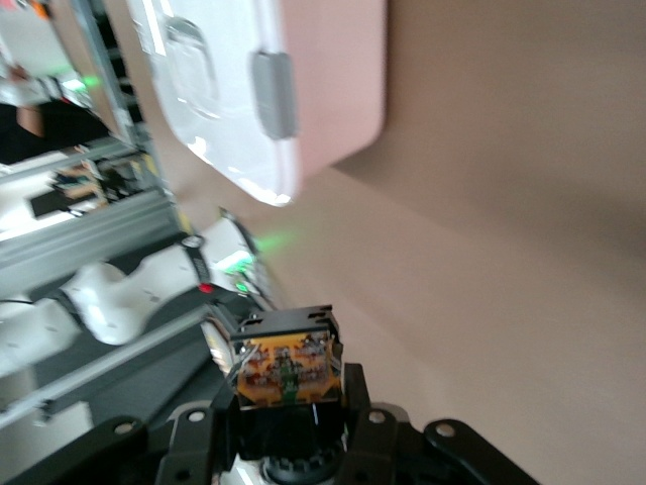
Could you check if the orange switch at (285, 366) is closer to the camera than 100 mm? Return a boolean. false
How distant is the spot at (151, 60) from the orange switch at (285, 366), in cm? 50.6 cm
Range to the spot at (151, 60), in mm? 501 mm
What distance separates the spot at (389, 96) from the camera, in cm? 40.7 cm
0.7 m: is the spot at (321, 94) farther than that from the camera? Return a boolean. false
